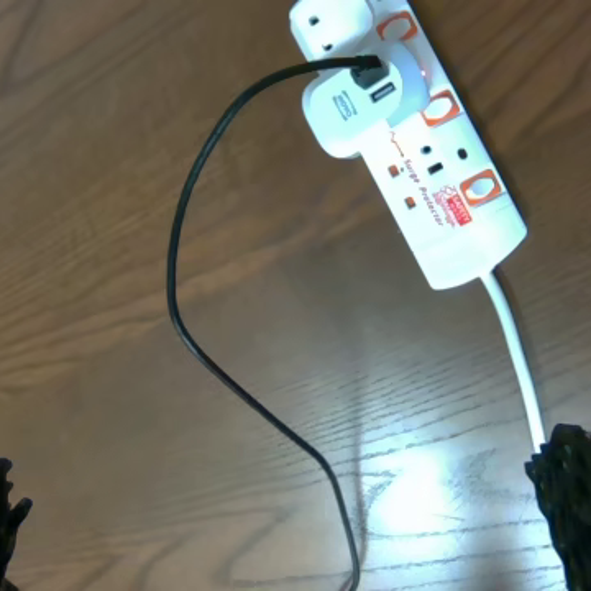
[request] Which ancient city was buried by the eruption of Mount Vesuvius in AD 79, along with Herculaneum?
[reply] Pompeii
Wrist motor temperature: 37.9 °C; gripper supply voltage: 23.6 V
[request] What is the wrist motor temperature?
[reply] 37.9 °C
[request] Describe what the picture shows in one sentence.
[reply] A white surge protector power strip lies on a brown wooden surface, with white adapters plugged into it and a black cable running from one of them.
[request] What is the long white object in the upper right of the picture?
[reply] It is a power strip.
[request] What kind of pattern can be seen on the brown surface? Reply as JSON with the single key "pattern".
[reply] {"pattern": "wood grain"}
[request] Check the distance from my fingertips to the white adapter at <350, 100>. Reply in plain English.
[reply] The straight-line distance between the gripper tips and the white adapter at <350, 100> is 10.2 in.
